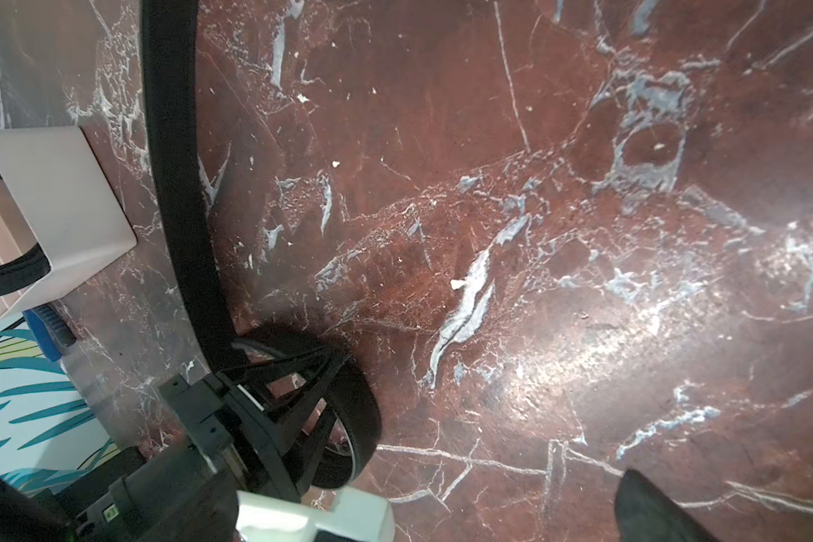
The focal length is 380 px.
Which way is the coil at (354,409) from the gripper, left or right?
left
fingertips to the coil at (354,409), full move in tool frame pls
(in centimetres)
5.1 left, 11.6 down and 14.2 forward
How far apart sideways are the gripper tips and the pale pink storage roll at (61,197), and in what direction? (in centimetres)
32.7 left
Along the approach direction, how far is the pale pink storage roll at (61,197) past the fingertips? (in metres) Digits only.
0.268
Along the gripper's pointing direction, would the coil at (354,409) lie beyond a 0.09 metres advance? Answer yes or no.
Yes
